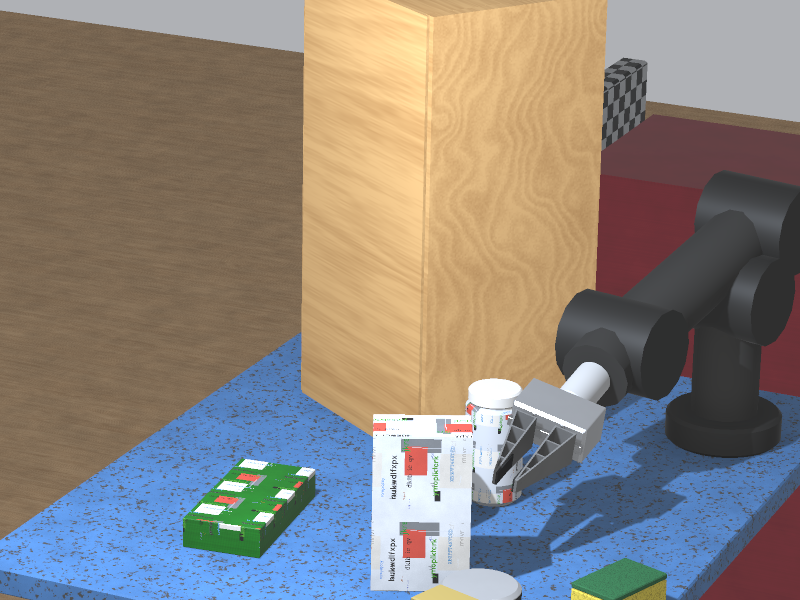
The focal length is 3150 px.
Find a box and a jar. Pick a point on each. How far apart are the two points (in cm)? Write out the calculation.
Box: pixel (249, 508), depth ≈ 337.8 cm
Jar: pixel (491, 439), depth ≈ 344.8 cm
Gap across the image ≈ 27.1 cm
Depth gap = 344.8 − 337.8 = 7.0 cm
Total distance = √(gap across the image² + depth gap²) = √(27.1² + 7.0²) = 28.0 cm
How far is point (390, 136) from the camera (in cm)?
352.0
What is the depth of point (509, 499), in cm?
347.7
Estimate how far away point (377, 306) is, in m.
3.607
